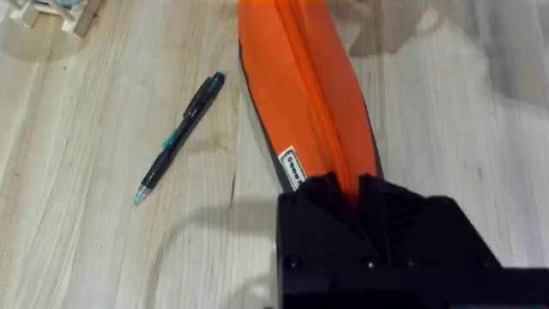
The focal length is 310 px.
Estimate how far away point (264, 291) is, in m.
0.254
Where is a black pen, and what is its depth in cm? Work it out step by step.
Location: (208, 90)
Opposite edges: (133, 202), (220, 72)
Span in pixels = sqrt((220 - 133)**2 + (202 - 72)**2) = 156 px
Real span ~ 14.6 cm
Distance from the camera = focal length * real span / span in pixels = 310 * 14.6 / 156 = 29.0 cm
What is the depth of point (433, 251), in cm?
10.9
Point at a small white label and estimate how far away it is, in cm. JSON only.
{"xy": [294, 171], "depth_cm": 22.2}
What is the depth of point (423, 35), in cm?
30.3
